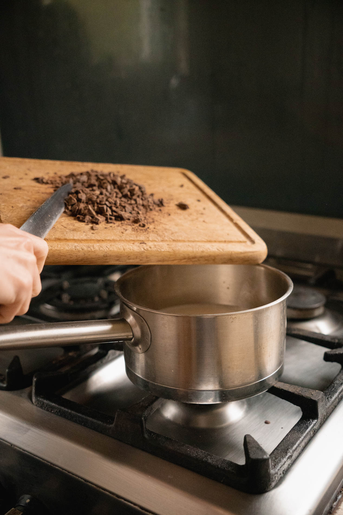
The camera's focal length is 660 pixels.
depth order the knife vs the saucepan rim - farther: The knife
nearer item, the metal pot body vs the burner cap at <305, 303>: The metal pot body
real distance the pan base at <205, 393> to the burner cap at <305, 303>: 30.4 centimetres
